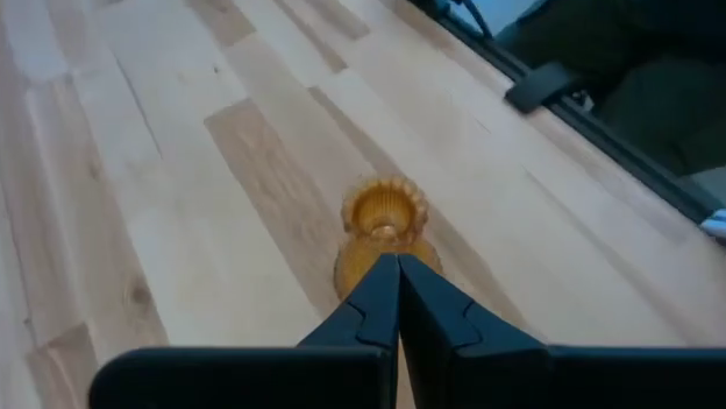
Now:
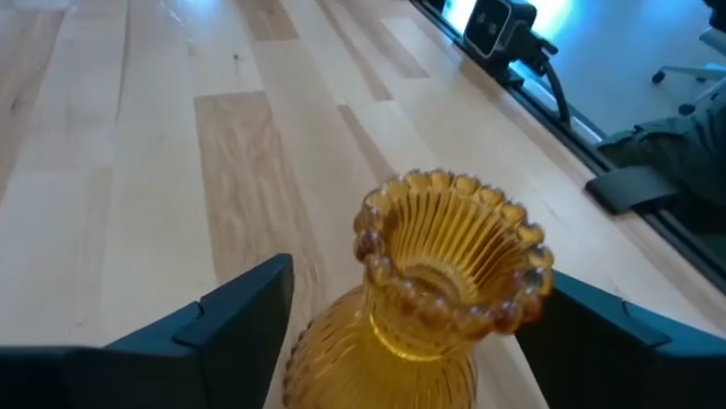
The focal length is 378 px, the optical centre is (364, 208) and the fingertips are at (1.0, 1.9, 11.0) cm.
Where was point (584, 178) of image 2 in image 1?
[504, 89]
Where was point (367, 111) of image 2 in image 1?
[330, 85]
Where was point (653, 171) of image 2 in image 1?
[558, 65]
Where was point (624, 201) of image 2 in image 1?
[533, 100]
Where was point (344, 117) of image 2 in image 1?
[315, 97]
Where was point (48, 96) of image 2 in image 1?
[108, 157]
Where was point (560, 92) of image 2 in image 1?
[477, 14]
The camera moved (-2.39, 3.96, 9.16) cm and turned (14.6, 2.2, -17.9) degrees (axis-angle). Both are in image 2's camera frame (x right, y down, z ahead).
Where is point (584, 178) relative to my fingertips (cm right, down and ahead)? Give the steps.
Same point in image 1: (504, 89)
Lens distortion: small
Without the rotation = (504, 89) rotated by (-14.6, -2.2, 17.9) degrees = (498, 232)
Disparity in x = 498 - 584 = -86 px
Pixels from centre = 498 - 364 = 134 px
Depth = (focal length · move right - pixels from centre · move ahead) / disparity = (378 · (-2.39) - 134 · 9.16) / (-86) = (-903.42 - 1227.44) / (-86) = -2130.86 / (-86) = 24.8 cm
Right of the camera ≈ 14.6 cm
Down from the camera ≈ -2.0 cm
Offset = (right, down, depth) - fingertips = (14.6, -2.0, 24.8) - (1.0, 1.9, 11.0) = (13.6, -3.9, 13.8) cm
Between the fingers? no
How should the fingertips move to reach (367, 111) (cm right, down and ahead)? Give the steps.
Same point in image 1: (330, 85)
Lens distortion: small
Without the rotation = (330, 85) rotated by (-14.6, -2.2, 17.9) degrees = (341, 177)
Disparity in y = 177 - 111 = 66 px
Pixels from centre = 177 - 208 = -31 px
Depth = (focal length · move down - pixels from centre · move ahead) / disparity = (378 · 3.96 - (-31) · 9.16) / 66 = (1496.88 - (-283.96)) / 66 = 1780.84 / 66 = 27.0 cm
Right of the camera = (x - centre x) · depth / focal length = (367 - 364) · 27.0 / 378 = 0.2 cm
Down from the camera = (y - centre y) · depth / focal length = (111 - 208) · 27.0 / 378 = -6.9 cm
Offset = (right, down, depth) - fingertips = (0.2, -6.9, 27.0) - (1.0, 1.9, 11.0) = (-0.8, -8.8, 16.0) cm
Between the fingers? no
